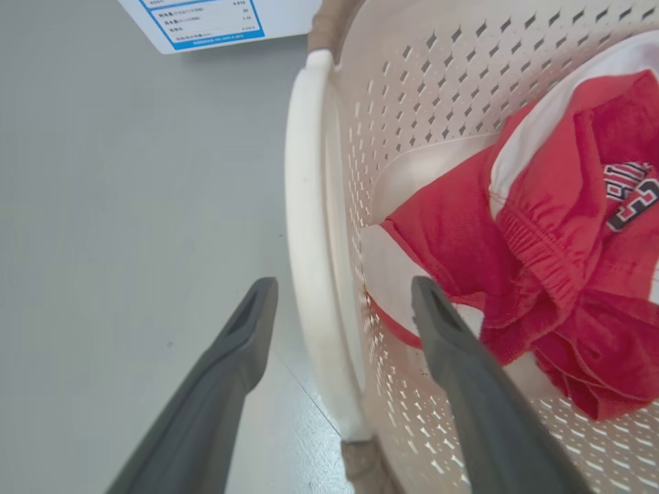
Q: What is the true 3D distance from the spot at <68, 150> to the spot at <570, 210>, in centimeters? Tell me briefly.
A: Going straight from the spot at <68, 150> to the spot at <570, 210> covers 38.7cm.
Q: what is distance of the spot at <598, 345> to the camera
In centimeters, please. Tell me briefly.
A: The distance between the lens and the spot at <598, 345> is 16.9cm.
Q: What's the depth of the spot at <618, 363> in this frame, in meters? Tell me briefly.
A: The distance between the lens and the spot at <618, 363> is 0.165m.
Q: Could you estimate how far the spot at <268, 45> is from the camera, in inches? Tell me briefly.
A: The depth of the spot at <268, 45> is 10.9in.
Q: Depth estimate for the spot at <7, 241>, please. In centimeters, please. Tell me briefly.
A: The depth of the spot at <7, 241> is 30.2cm.
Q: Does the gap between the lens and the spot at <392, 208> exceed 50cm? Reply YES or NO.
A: NO
